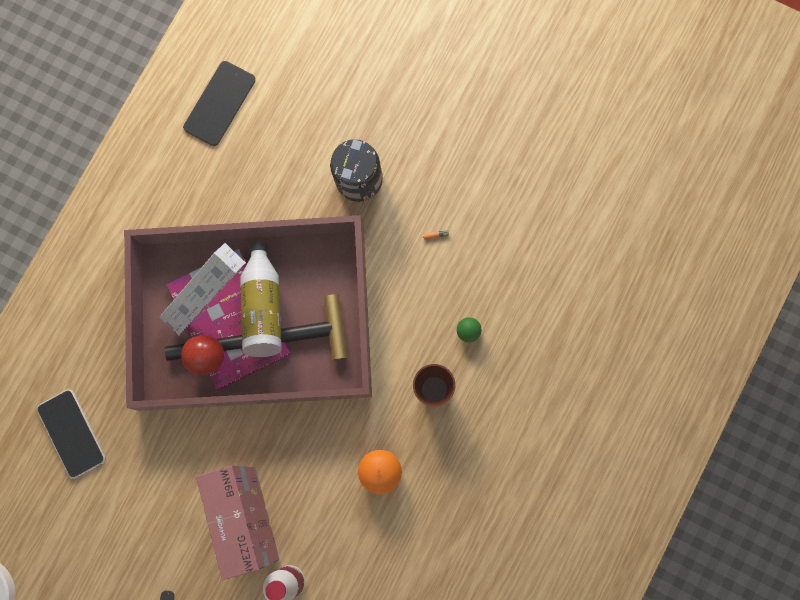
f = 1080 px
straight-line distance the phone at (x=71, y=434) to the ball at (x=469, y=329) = 0.7 m
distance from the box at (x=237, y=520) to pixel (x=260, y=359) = 0.3 m
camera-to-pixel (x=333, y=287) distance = 1.9 m
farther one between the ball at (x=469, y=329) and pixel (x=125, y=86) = Pixel (x=125, y=86)
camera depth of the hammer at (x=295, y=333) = 1.8 m
